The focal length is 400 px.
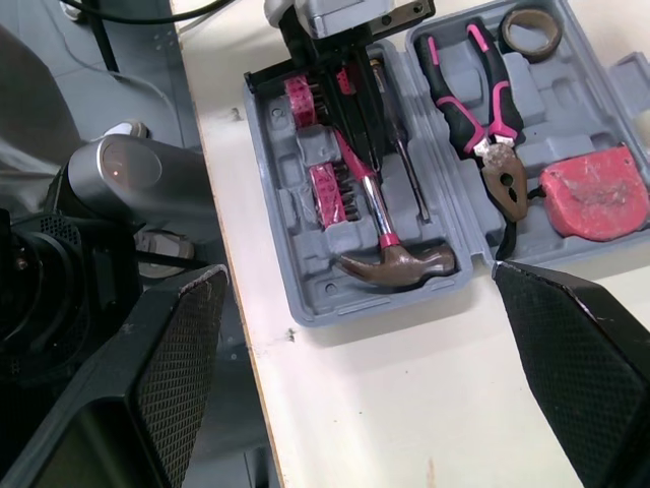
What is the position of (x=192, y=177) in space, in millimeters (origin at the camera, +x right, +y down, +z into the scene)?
(-144, -72, 426)

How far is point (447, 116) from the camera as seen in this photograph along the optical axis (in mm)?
279

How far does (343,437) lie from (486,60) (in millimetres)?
279

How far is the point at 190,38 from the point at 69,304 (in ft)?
0.793

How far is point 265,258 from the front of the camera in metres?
0.286

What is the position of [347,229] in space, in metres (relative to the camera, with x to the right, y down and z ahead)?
(0.015, -0.010, 0.266)

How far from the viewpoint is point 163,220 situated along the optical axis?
0.420m

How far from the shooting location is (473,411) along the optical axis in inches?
9.60

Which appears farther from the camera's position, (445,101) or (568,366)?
(445,101)

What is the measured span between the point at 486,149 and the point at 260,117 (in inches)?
6.52

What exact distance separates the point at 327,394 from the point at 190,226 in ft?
0.890

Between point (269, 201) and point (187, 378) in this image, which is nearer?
point (187, 378)

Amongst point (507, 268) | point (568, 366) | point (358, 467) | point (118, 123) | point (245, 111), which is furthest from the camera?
point (118, 123)

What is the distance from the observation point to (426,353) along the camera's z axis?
25.5 centimetres

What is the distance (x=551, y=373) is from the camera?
7.9 centimetres

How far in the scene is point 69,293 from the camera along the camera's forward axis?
29.6cm

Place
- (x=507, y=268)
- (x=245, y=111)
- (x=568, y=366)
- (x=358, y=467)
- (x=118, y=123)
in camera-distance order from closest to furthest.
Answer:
(x=568, y=366) < (x=507, y=268) < (x=358, y=467) < (x=245, y=111) < (x=118, y=123)

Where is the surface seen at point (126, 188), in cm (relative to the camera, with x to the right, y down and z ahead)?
(-19.2, -5.4, 38.0)

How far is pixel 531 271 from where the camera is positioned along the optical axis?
89 millimetres

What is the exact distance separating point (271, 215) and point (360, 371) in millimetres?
121

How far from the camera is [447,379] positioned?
25.0 cm

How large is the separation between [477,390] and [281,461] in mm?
132

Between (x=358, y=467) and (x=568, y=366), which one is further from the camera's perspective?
(x=358, y=467)
